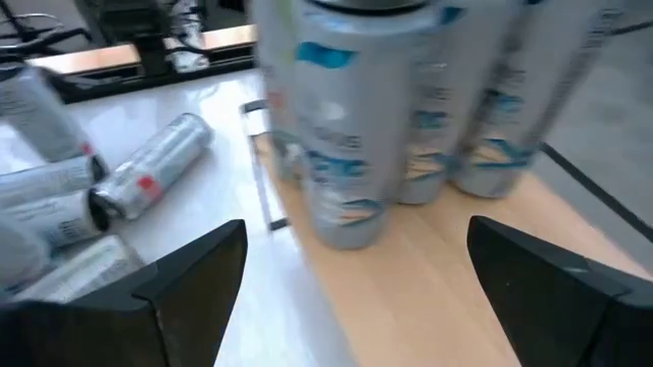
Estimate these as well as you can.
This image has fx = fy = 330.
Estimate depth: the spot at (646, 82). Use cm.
Approx. 211.3 centimetres.

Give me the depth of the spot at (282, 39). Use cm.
Approx. 16.5 centimetres.

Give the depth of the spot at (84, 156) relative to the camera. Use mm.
Approx. 420 millimetres.

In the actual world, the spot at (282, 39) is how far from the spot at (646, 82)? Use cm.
Approx. 291.7 centimetres.

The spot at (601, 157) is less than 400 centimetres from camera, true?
Yes.

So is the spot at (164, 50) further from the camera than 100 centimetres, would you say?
No.

